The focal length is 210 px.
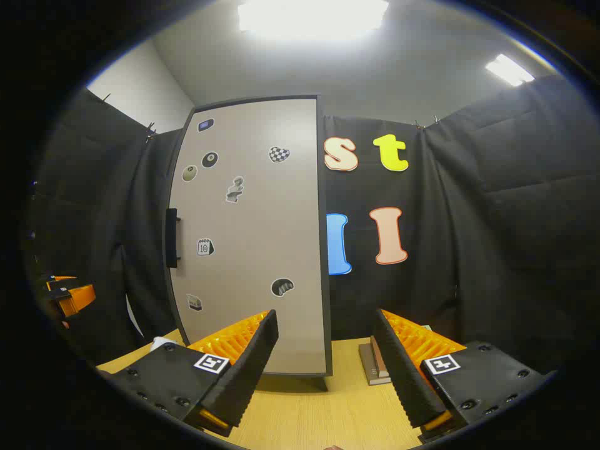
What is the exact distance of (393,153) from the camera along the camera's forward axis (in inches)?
37.08

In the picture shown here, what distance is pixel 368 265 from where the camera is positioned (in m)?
0.90

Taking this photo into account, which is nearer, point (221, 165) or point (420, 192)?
point (221, 165)

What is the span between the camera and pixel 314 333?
35.2cm

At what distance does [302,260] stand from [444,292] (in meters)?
0.69

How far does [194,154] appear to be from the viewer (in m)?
0.43

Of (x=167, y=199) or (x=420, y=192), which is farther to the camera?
(x=420, y=192)

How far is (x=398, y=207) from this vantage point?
2.963ft

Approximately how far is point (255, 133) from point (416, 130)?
974 millimetres

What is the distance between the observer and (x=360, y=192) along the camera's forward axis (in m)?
0.95

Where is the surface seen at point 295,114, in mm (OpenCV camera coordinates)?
(-20, -306, 419)

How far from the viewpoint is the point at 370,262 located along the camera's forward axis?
2.962 ft

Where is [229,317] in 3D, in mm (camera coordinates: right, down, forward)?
(-160, 222, 373)

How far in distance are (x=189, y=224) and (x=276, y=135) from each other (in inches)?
11.78

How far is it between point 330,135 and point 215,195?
0.83 meters

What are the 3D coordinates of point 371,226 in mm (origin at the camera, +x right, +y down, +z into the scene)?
(344, 8, 920)

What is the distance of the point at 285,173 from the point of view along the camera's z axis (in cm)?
40.2

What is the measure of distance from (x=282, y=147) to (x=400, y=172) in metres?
0.77

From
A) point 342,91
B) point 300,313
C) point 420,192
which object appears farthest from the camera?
point 342,91

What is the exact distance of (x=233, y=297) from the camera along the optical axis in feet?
1.25

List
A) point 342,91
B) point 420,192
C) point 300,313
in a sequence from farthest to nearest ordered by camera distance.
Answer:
point 342,91 → point 420,192 → point 300,313

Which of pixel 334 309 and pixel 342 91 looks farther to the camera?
pixel 342 91

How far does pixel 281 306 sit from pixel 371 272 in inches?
25.87
